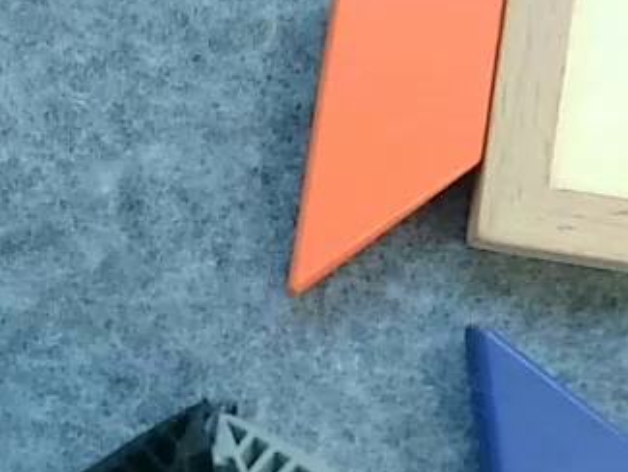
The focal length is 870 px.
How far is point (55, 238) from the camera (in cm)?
13.4
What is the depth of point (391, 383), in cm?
13.1
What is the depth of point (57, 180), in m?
0.134
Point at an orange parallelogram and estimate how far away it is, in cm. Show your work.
Pixel: (402, 109)
Opposite edges: (323, 58), (491, 84)
Size in pixels = sqrt((491 - 323)^2 + (84 - 58)^2) = 170 px
Actual size: about 2.4 cm
Depth = focal length * actual size / size in pixels = 870 * 2.4 / 170 = 12.3 cm
